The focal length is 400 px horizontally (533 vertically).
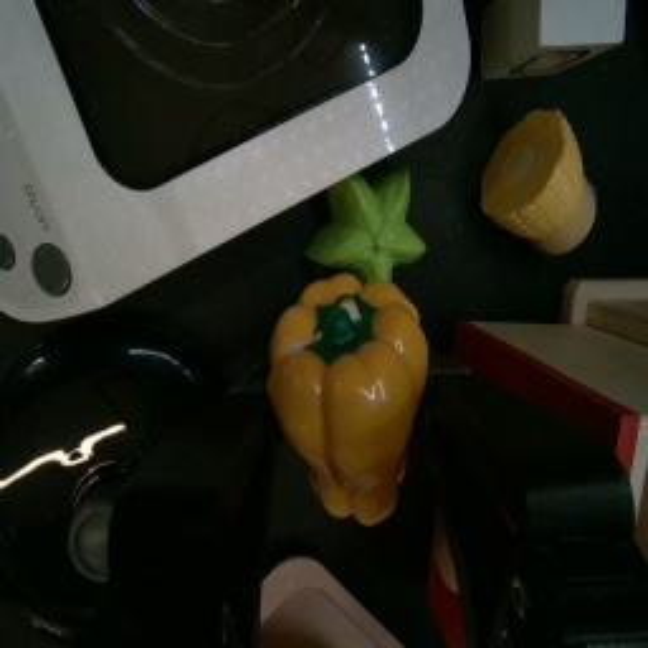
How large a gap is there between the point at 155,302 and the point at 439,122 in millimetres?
127

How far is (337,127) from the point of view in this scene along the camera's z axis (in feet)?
0.461

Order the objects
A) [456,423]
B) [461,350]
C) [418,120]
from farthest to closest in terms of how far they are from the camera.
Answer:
1. [461,350]
2. [418,120]
3. [456,423]

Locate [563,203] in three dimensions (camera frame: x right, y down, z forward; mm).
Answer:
(98, -37, 163)

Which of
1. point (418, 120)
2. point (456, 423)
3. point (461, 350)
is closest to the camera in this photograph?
point (456, 423)

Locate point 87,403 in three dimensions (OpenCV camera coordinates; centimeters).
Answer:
(-9.2, 2.4, 15.2)

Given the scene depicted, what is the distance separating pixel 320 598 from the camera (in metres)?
0.204

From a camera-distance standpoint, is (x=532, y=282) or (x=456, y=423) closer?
(x=456, y=423)

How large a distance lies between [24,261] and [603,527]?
0.161 meters

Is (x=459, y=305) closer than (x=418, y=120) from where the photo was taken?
No

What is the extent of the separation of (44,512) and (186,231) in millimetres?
103

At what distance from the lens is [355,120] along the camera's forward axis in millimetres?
141

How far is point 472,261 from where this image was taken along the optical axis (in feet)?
0.653

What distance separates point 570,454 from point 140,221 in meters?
0.128

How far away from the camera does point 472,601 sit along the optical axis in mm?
100

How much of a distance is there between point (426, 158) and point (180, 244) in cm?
11.6

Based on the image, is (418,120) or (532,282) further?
(532,282)

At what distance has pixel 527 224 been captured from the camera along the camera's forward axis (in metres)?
0.169

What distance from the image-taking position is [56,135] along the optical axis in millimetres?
122

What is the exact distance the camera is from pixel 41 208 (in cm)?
12.3

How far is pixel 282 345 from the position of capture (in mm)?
110

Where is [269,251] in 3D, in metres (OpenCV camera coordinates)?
(-0.025, -0.023, 0.177)

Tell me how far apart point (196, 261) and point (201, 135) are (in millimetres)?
40
